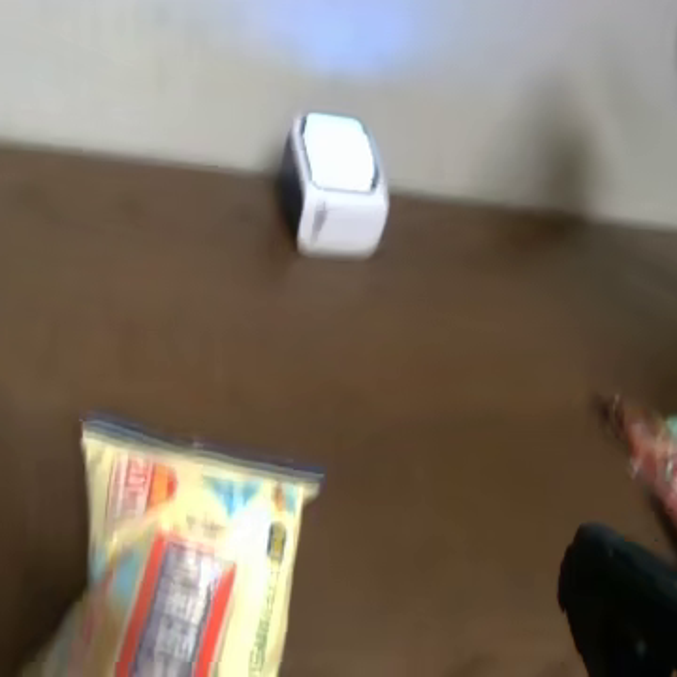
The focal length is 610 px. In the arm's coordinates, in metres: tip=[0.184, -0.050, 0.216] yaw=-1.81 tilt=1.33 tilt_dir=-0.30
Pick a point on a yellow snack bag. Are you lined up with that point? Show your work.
Yellow snack bag: at (198, 566)
Going straight down, the gripper lands: below the image
Offset right in the image ≈ 0.013 m
Offset up in the image ≈ 0.096 m
Image right, in the arm's axes = (cos(yaw), sin(yaw)) = (cos(-1.81), sin(-1.81)) = (-0.237, -0.972)
Image up, in the arm's axes = (-sin(yaw), cos(yaw)) = (0.972, -0.237)
Move = offset right × image right + offset up × image up = 0.013 × (-0.237, -0.972) + 0.096 × (0.972, -0.237) = (0.090, -0.035) m
Goal = tip + move = (0.184, -0.050) + (0.090, -0.035) = (0.274, -0.085) m
Length of the move = √(0.090² + (-0.035)²) = 0.097 m
Lined up (within 0.02 m)? 0.097 ≥ 0.02, so no
